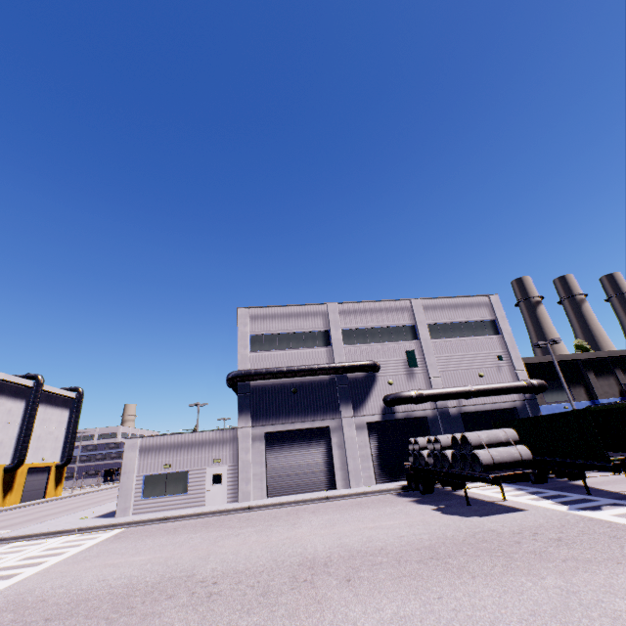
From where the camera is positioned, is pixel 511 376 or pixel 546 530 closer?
pixel 546 530

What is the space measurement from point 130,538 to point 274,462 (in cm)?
998

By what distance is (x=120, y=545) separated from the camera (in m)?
14.4

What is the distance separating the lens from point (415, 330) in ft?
94.1

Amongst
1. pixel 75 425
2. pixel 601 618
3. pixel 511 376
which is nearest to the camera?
pixel 601 618

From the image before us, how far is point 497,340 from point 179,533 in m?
28.4

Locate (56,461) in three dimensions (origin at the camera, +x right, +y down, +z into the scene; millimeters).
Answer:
(-40862, 23583, 49812)

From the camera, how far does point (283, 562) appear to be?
9.86m

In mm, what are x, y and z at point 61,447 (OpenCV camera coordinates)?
(-41115, 21954, 51094)

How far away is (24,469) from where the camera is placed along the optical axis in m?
43.7

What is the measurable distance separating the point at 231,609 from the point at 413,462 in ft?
50.7

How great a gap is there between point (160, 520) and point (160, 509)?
267 centimetres

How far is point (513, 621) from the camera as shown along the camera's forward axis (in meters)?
5.63

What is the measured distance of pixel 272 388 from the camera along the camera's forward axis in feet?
82.9

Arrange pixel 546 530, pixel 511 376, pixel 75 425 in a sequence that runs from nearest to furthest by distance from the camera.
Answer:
pixel 546 530
pixel 511 376
pixel 75 425

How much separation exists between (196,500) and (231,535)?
9.46 meters

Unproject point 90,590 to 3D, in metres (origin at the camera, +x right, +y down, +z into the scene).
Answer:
(-6.62, 8.24, 9.30)

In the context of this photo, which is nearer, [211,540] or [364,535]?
[364,535]

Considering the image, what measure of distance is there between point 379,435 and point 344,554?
611 inches

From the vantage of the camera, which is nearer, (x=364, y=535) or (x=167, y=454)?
(x=364, y=535)

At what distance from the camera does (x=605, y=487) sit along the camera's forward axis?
1549 cm

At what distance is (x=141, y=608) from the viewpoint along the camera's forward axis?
7.73 metres

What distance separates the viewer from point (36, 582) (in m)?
10.5
